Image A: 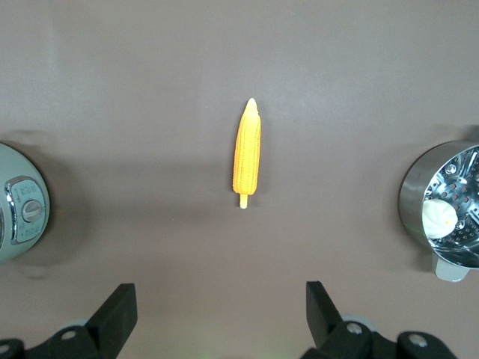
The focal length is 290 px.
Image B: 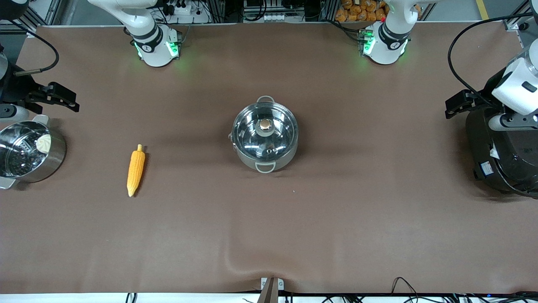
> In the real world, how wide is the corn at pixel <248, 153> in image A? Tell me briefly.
In reality, the corn at pixel <248, 153> in image A is 4.7 cm wide.
